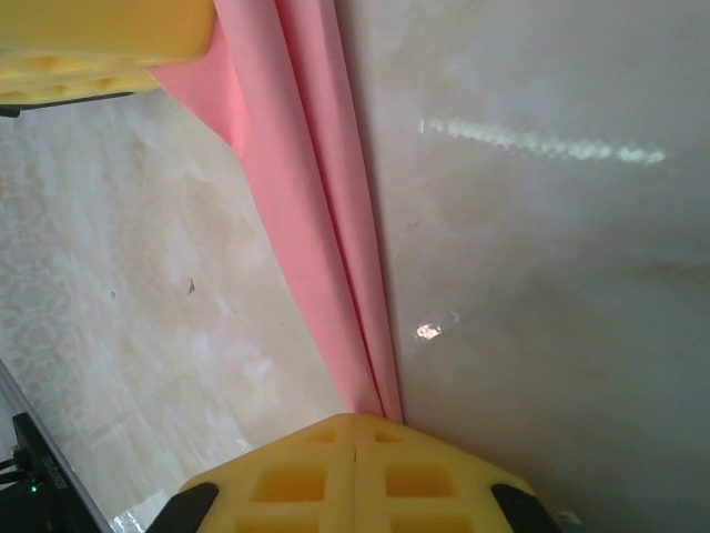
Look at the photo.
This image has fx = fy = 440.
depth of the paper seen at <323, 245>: 8 cm.
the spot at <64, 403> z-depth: 28 cm.
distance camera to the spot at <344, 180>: 8 cm.
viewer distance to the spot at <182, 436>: 16 cm.
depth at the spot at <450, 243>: 7 cm.
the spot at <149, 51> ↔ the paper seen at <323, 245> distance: 5 cm.
